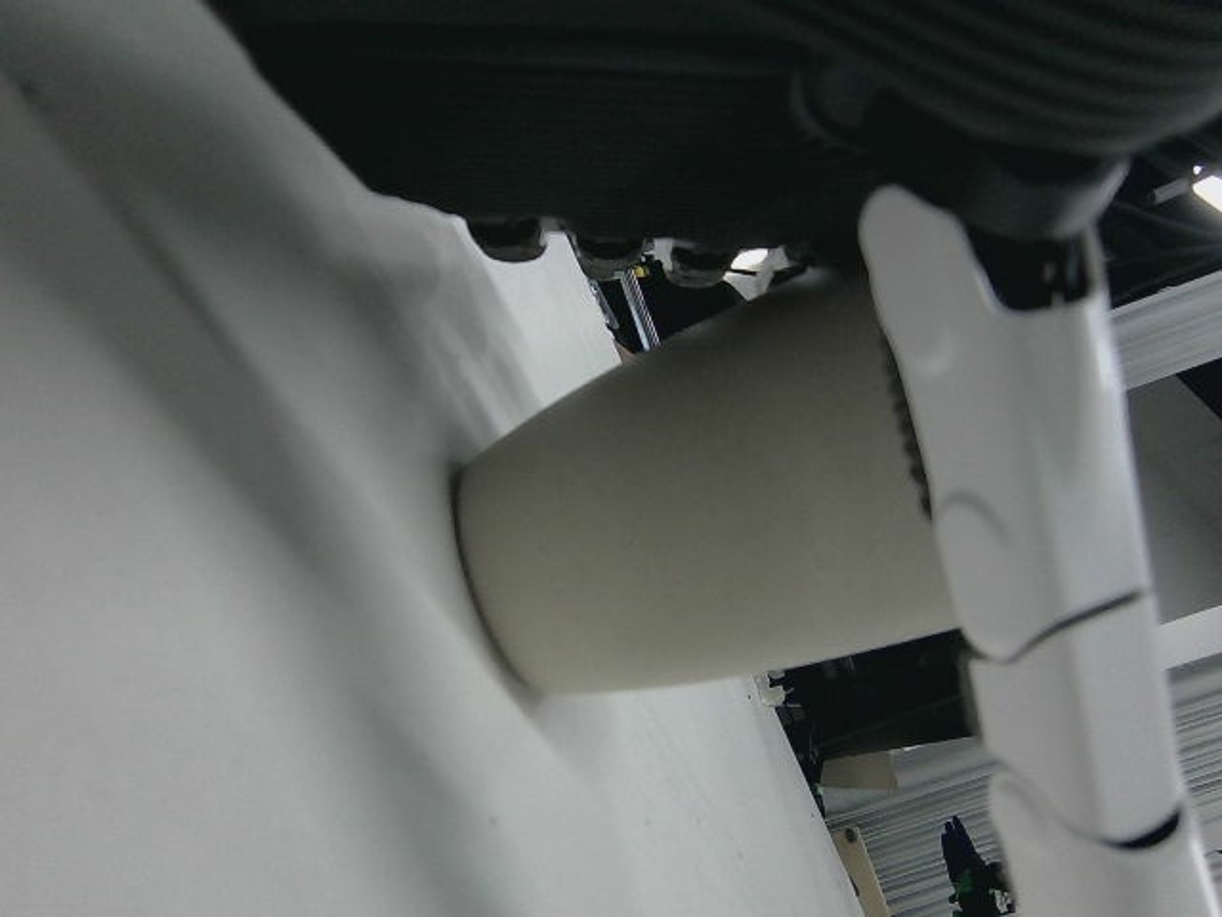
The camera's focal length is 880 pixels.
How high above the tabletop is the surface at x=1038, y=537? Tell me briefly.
It's 8.1 cm up.

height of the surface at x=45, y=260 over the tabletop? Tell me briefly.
Its height is 0.0 cm.

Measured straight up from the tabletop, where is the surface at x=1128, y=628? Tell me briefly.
It's 8.9 cm up.

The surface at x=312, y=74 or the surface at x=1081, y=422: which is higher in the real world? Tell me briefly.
The surface at x=1081, y=422 is higher.

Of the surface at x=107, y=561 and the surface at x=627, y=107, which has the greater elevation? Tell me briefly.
The surface at x=627, y=107 is higher.

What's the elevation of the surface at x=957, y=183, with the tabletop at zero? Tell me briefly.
Its height is 8.1 cm.

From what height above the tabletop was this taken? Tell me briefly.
It's 5.6 cm up.

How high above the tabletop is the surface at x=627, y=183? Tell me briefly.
Its height is 5.5 cm.

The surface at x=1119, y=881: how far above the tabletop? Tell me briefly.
Its height is 8.3 cm.

